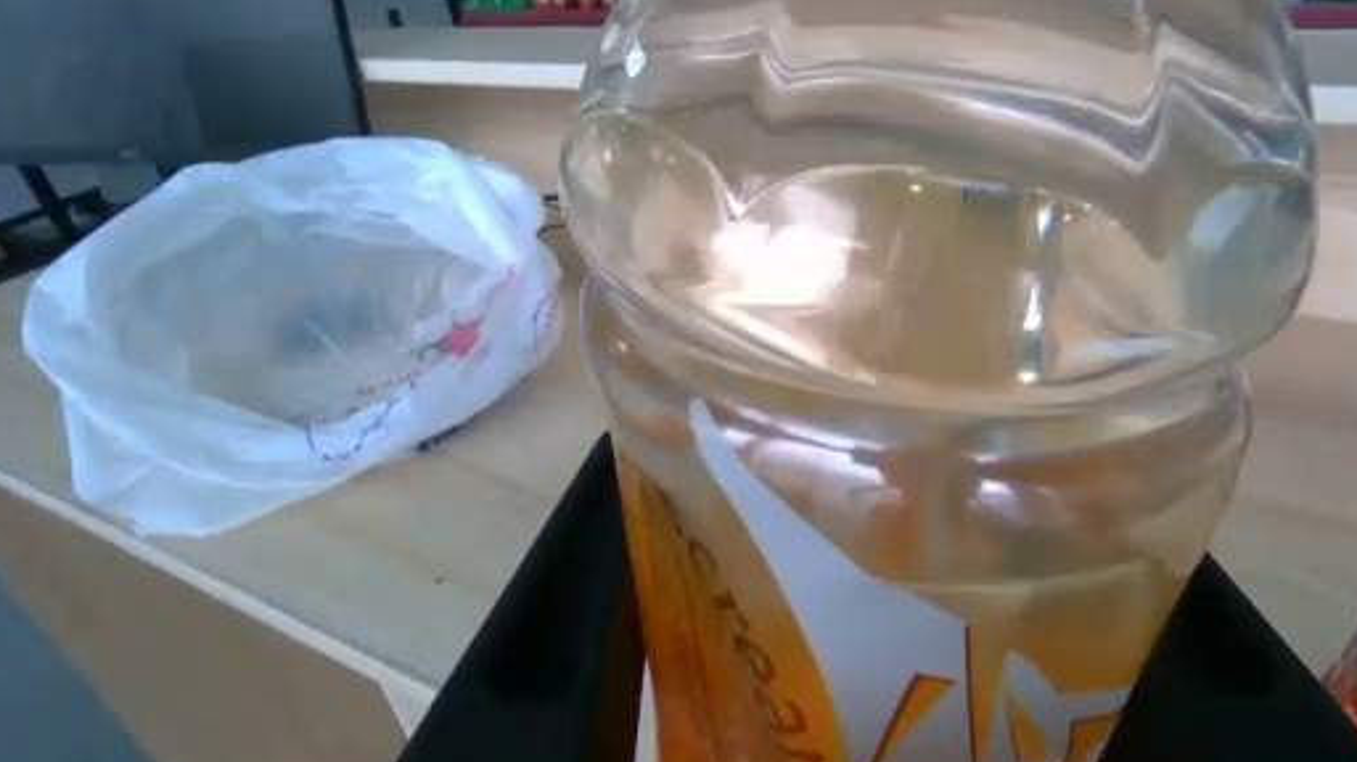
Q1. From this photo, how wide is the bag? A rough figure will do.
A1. 311 millimeters.

